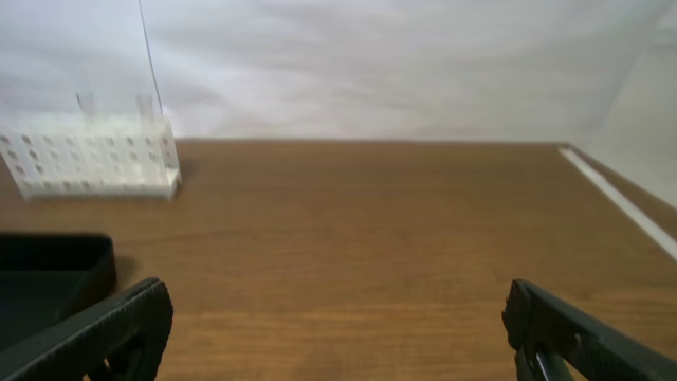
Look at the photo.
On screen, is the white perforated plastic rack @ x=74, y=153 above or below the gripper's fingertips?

Above.

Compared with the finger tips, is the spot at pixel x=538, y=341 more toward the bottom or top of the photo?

Bottom.

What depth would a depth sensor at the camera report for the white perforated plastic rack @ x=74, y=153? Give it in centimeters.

About 41.0 cm.

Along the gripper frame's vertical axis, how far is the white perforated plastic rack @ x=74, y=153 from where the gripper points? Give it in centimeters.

Down 7.9 cm.

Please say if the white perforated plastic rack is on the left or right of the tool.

Left.

